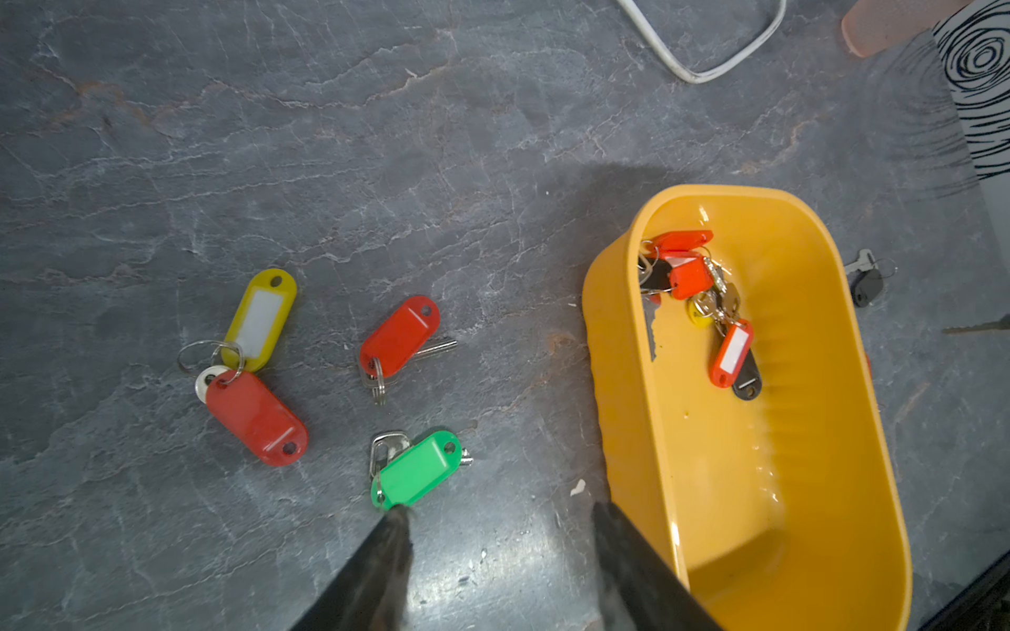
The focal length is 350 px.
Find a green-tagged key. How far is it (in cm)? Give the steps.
Location: (418, 467)
Edge pixels: (370, 472), (458, 466)
Size in pixels = sqrt((458 - 370)**2 + (472 - 466)**2) = 88 px
Real size ~ 4.4 cm
Distance from the camera = focal length * real size / size in pixels = 350 * 4.4 / 88 = 17.5 cm
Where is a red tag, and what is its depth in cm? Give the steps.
Location: (727, 364)
Edge pixels: (718, 386), (745, 320)
Size in pixels = sqrt((745 - 718)**2 + (386 - 320)**2) = 71 px
Real size ~ 4.8 cm
Distance from the camera = focal length * real size / size in pixels = 350 * 4.8 / 71 = 23.7 cm
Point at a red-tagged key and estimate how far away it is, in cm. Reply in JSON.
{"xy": [247, 408], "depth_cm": 15.8}
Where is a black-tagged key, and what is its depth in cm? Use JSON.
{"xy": [868, 285], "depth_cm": 33.4}
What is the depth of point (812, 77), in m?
0.36
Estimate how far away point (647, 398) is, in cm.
15.9
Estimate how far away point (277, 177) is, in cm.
18.4
